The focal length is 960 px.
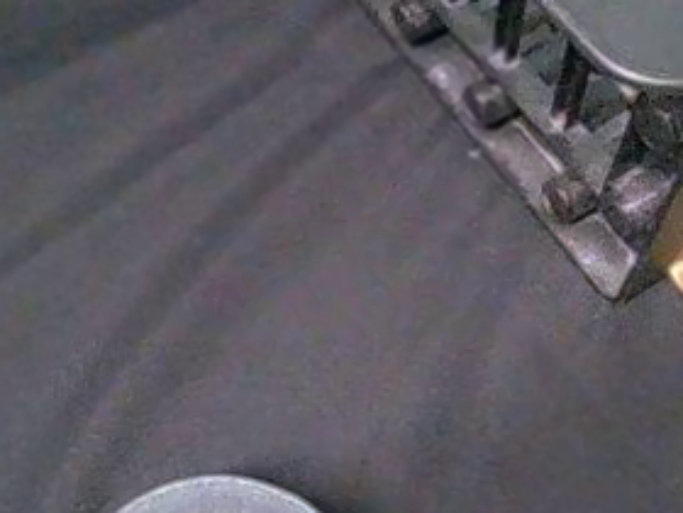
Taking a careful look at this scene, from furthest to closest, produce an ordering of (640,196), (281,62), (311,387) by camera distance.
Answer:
(281,62), (311,387), (640,196)

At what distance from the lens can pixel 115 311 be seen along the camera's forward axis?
0.23m

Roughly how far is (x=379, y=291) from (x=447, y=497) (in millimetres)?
51

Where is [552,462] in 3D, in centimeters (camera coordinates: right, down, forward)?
(4.5, 4.4, 20.1)

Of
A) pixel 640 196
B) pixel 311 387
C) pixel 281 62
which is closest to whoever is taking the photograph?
pixel 640 196

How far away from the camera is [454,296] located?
222mm

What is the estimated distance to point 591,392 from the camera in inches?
8.19

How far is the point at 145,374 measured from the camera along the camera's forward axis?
0.22 meters

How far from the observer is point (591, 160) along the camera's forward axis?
0.21 meters

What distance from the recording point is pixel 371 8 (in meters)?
0.26

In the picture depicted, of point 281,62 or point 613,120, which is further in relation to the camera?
point 281,62

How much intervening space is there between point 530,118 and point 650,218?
44 millimetres

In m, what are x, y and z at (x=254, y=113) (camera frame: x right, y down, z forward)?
(-0.022, -0.037, 0.251)

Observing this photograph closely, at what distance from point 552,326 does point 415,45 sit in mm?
83

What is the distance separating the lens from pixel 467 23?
233 millimetres

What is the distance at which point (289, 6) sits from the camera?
268 mm

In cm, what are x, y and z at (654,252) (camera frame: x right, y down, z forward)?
(6.6, -0.1, 20.1)

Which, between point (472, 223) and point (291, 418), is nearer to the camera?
point (291, 418)

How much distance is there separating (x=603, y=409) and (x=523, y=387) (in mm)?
18

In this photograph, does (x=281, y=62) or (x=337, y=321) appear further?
(x=281, y=62)

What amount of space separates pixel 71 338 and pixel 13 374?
0.01 meters

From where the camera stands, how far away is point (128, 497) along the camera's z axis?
0.670 feet

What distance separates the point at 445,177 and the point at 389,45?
4.4cm
